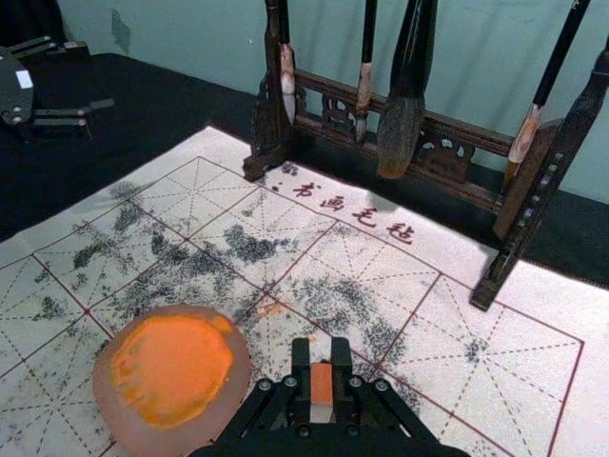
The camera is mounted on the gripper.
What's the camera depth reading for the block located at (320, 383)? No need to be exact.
144 millimeters
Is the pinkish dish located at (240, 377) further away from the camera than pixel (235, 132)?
nope
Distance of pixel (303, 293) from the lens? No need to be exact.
292 millimeters
